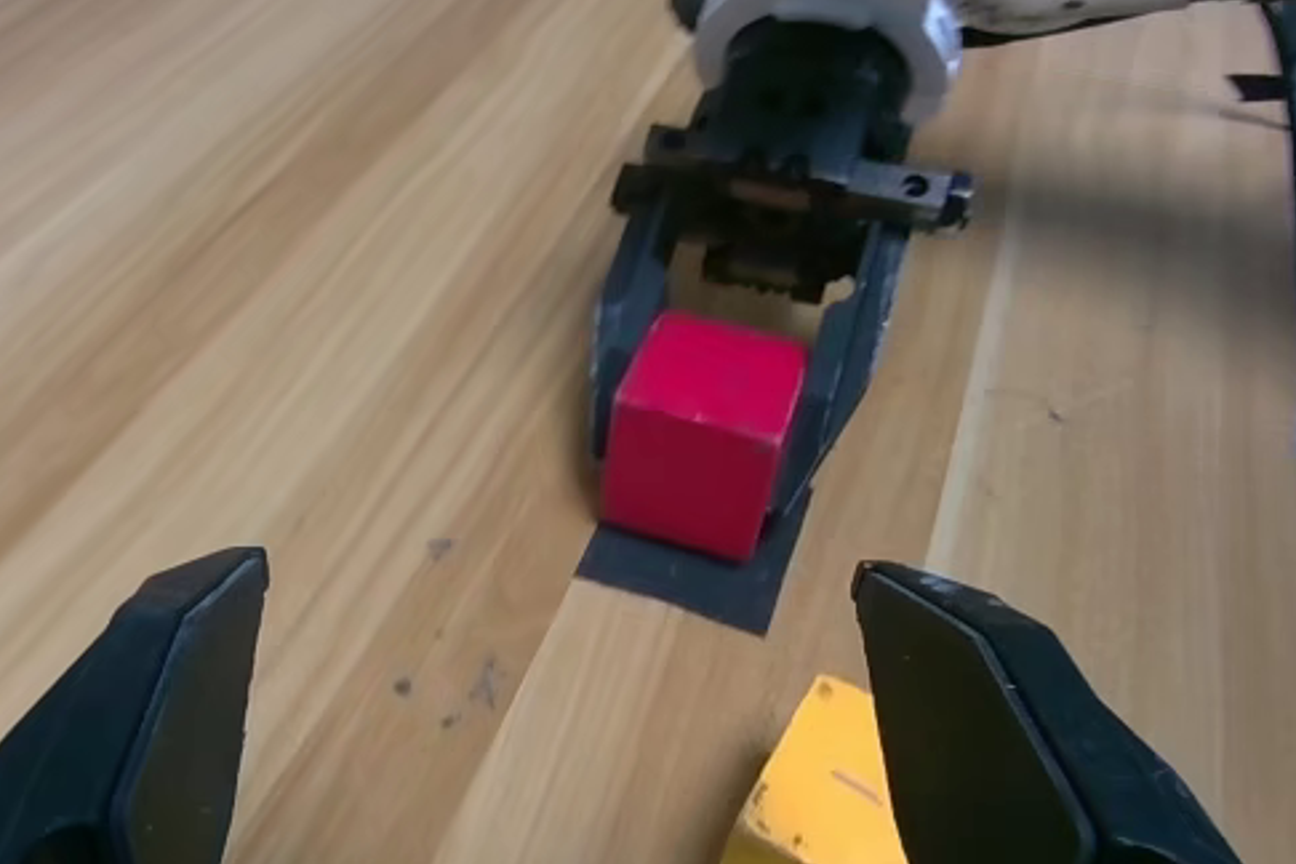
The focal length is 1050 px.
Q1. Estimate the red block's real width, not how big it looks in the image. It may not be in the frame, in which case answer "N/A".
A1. It's about 1.6in across.

